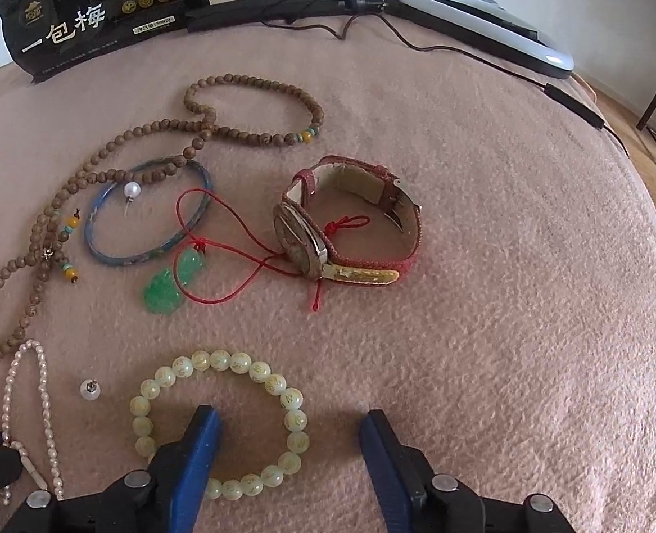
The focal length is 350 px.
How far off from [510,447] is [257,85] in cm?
24.9

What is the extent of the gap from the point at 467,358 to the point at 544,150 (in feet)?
0.583

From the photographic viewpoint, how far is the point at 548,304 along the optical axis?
0.462 ft

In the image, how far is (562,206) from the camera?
0.577 feet

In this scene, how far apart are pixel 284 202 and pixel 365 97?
12.5cm

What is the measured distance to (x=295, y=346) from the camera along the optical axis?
0.124 m

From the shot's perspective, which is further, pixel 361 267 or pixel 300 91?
pixel 300 91

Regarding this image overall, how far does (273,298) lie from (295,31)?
0.916ft

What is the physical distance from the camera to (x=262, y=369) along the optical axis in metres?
0.116

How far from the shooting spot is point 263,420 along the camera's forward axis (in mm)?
110

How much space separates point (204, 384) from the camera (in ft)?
0.375

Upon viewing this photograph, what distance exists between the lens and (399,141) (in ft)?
0.611

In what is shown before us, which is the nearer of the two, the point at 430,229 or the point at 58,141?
the point at 430,229

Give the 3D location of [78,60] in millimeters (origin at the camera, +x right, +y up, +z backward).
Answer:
(-267, 257, -269)

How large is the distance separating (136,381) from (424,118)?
213mm

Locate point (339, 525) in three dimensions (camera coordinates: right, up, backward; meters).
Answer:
(0.007, -0.086, -0.093)

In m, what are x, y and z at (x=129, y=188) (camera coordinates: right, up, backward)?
(-0.101, 0.045, -0.157)

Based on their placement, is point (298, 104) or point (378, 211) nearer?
point (378, 211)

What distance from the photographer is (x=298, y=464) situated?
0.102m

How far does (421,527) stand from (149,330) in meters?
0.118

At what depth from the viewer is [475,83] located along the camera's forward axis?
0.243 m
